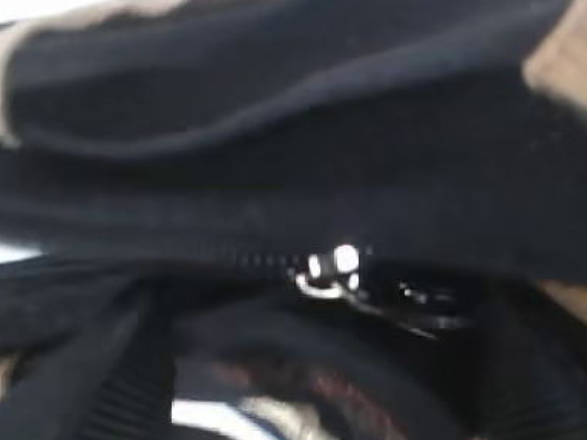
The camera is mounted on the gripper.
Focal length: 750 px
Prompt: Estimate, in the real 3D scene, the distance from the surface at <492, 388> to the surface at <549, 361>. Use a full sentence.
Response: The distance separating the surface at <492, 388> and the surface at <549, 361> is roughly 22mm.

Prompt: I'd like the distance from the camera to the surface at <180, 275>. Use a full sentence.
Response: The surface at <180, 275> appears at a camera distance of 119mm.

Prompt: Would the surface at <512, 434> be more than 60mm from the camera in this shot?
Response: Yes

Prompt: How far would I have to move to get from the surface at <512, 434> to the surface at <158, 405> in a straight line? Use a full sentence.
Response: From the surface at <512, 434> to the surface at <158, 405> it is 50mm.

Prompt: In the actual world, the surface at <161, 284> is how far from the surface at <180, 275>? Use a full sentence.
Response: The distance from the surface at <161, 284> to the surface at <180, 275> is 4mm.

